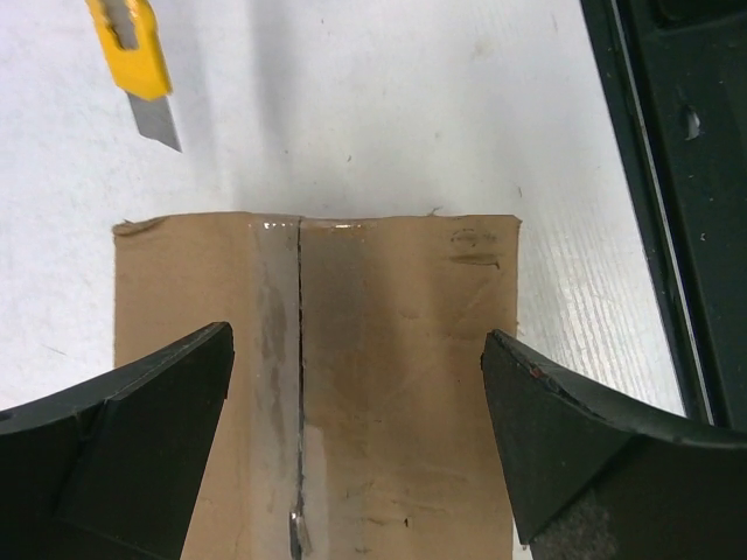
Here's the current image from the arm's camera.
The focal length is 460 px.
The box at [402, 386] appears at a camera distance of 16.6 cm.
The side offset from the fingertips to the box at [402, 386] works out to 1.6 cm to the right.
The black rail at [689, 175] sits 21.3 cm from the gripper's fingertips.
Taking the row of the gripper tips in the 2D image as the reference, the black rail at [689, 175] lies above it.
